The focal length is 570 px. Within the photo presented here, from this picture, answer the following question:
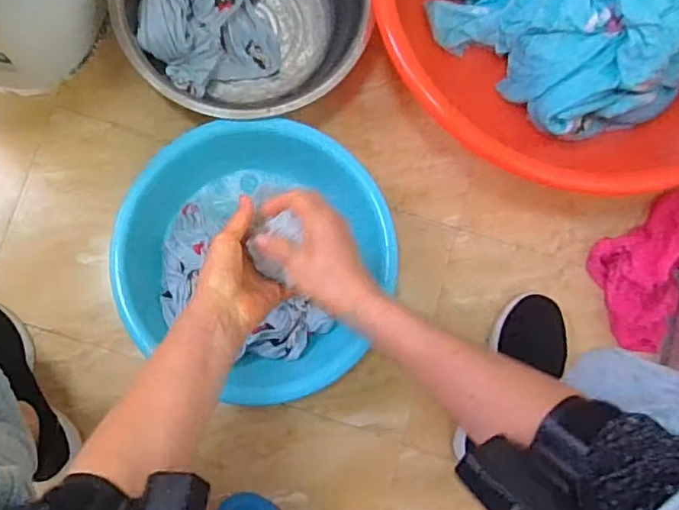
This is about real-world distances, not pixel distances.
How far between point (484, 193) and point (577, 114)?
155mm

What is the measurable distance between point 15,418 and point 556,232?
0.74m

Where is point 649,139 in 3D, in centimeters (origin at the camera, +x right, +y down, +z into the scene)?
(42.4, -16.4, 84.7)

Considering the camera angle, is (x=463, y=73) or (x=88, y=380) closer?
(x=88, y=380)

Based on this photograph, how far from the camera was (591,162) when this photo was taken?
87.0cm

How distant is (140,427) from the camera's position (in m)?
0.35

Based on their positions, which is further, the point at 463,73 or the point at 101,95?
the point at 463,73

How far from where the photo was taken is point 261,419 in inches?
30.27

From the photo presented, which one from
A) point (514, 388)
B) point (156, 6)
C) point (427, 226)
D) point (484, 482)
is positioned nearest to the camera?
point (484, 482)

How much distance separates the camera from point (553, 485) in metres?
0.32

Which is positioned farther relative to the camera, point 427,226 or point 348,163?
point 427,226

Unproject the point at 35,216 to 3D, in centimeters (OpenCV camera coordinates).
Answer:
(-42.8, -5.4, 75.1)

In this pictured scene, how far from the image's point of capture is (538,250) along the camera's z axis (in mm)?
860

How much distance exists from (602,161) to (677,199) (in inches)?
4.85

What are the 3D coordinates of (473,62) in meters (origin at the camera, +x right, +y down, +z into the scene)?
(0.190, -0.282, 0.847)

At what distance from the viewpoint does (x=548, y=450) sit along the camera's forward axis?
0.34m

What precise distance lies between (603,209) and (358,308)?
1.944 feet

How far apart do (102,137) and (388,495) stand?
63.1cm

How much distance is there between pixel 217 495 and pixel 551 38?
2.417 ft

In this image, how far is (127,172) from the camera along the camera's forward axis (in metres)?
0.78

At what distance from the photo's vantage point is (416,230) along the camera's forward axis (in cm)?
82.2

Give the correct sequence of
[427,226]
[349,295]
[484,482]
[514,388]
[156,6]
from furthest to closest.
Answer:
[427,226] → [156,6] → [349,295] → [514,388] → [484,482]

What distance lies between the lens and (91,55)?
772mm
